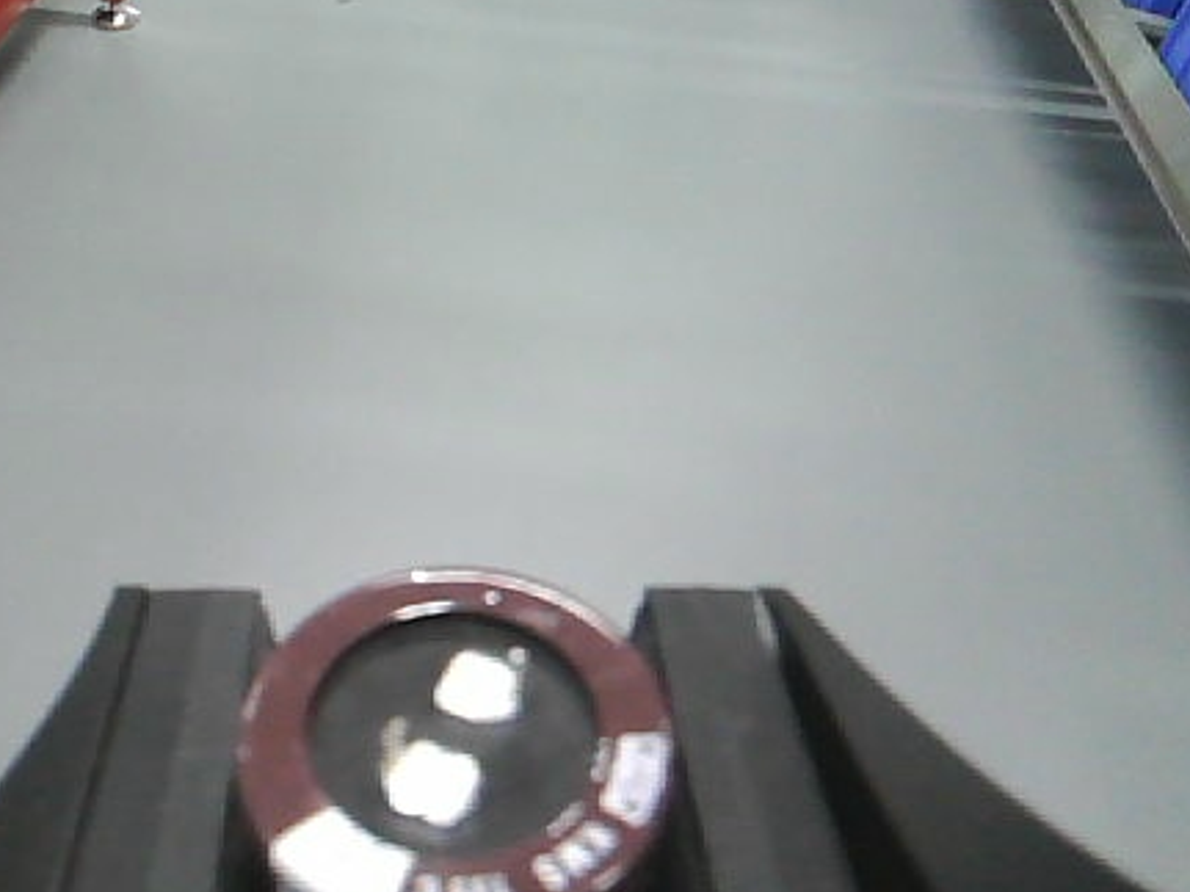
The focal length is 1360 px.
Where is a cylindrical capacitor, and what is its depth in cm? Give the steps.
Location: (459, 735)
Opposite edges: (244, 796), (664, 796)
Span in pixels = 664 - 244 = 420 px
True span: about 3.1 cm
Depth = focal length * true span / span in pixels = 1360 * 3.1 / 420 = 10.0 cm
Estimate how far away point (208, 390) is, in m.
1.700
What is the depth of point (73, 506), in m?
1.535
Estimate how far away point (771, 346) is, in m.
1.834
